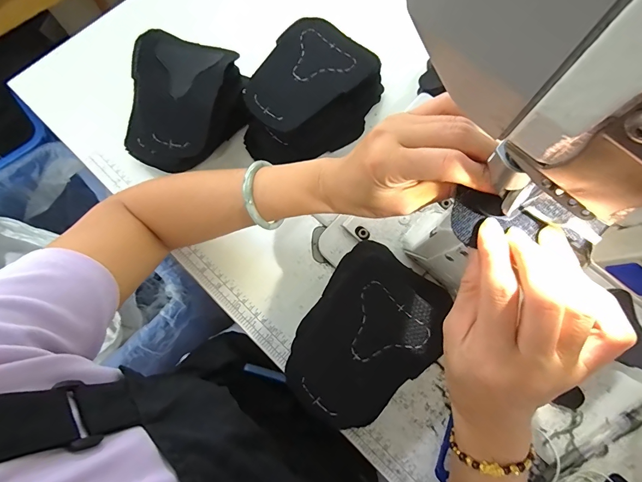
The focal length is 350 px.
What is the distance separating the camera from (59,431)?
18.1cm

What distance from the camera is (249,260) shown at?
392mm

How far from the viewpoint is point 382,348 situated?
305 mm

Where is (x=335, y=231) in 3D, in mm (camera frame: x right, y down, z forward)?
(16, -11, 395)

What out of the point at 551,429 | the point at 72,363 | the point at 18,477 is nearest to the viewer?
the point at 18,477

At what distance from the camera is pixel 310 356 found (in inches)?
12.05

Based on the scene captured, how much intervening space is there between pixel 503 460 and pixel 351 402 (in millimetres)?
117

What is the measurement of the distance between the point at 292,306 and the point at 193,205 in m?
0.147

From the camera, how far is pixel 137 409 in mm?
227

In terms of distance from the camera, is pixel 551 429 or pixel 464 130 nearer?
pixel 464 130

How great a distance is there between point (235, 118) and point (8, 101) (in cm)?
61.5

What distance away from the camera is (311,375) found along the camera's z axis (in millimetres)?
302

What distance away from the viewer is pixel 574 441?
33.3 cm

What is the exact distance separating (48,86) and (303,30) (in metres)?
0.387

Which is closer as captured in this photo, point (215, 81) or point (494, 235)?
point (494, 235)

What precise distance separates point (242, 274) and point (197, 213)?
0.321 feet

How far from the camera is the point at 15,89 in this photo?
46.3 cm

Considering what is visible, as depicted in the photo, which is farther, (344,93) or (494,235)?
(344,93)

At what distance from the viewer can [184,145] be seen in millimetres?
374

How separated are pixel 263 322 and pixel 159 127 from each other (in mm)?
236

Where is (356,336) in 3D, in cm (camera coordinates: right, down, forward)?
(3.1, 8.3, 30.7)

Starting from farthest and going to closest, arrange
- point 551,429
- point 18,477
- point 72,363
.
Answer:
point 551,429 → point 72,363 → point 18,477

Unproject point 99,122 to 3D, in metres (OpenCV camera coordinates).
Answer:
(-0.383, -0.204, 0.607)
